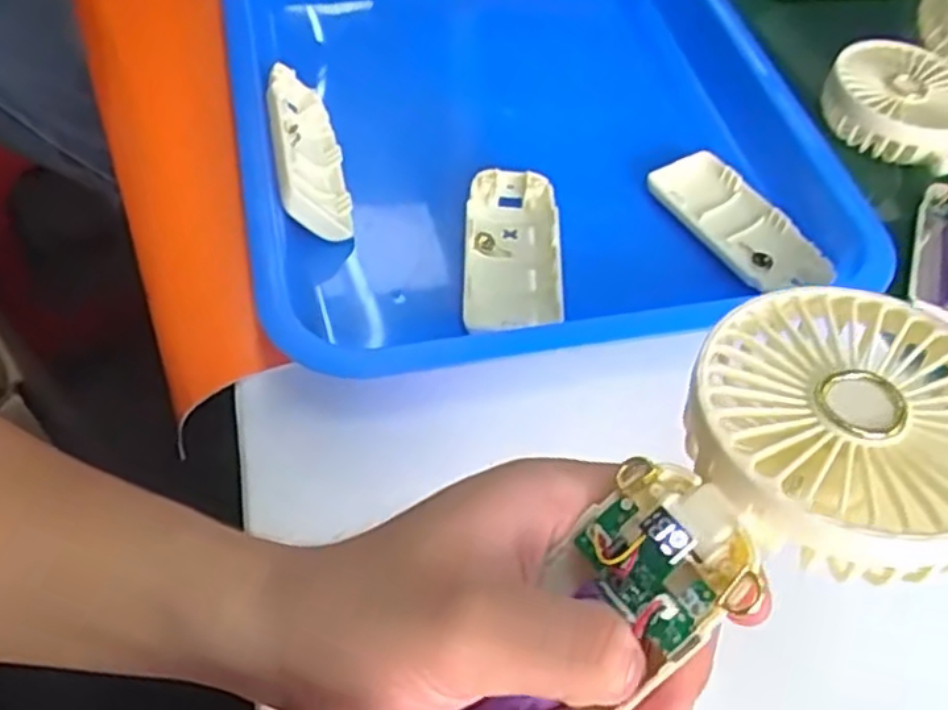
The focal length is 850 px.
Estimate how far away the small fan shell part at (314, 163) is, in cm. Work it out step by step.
Opposite edges: (291, 68), (326, 241)
Actual size: about 9.1 cm
Size in the image = sqrt((326 - 291)^2 + (241 - 68)^2) = 177 px
Distance = focal length * actual size / size in the image = 850 * 9.1 / 177 = 43.7 cm
